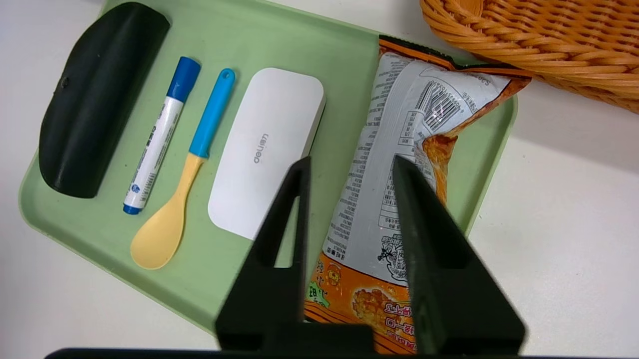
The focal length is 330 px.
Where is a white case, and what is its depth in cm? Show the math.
Location: (264, 154)
Endpoints: (236, 234), (294, 73)
Apparent size = √((294 − 236)² + (234 − 73)²) = 171 px
True size ≈ 12.9 cm
Distance from the camera = focal length × true size / apparent size = 330 × 12.9 / 171 = 24.9 cm
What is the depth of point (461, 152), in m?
0.242
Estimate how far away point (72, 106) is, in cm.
27.7
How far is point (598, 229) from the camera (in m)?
0.220
